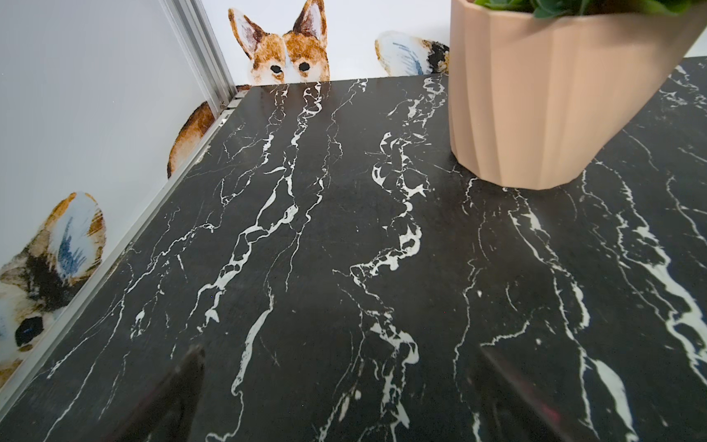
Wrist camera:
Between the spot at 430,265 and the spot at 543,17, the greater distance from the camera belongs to the spot at 430,265.
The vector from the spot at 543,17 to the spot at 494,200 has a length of 0.123 m.
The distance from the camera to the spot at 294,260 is 0.211 m.
